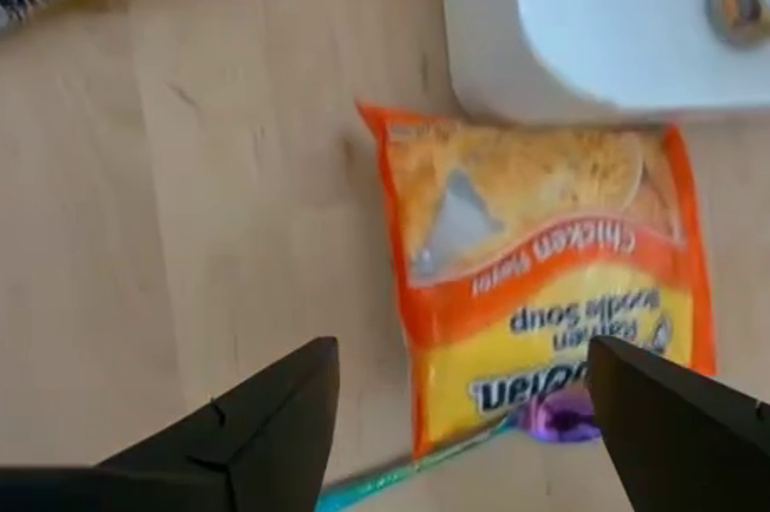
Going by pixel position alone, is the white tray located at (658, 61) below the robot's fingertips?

no

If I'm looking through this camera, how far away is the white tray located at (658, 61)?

24.6 cm

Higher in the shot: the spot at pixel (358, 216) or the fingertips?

the spot at pixel (358, 216)

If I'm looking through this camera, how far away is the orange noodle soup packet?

19.9 cm

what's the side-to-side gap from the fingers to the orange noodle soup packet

right: 3.8 cm

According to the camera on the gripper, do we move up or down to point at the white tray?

up

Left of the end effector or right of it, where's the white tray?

right

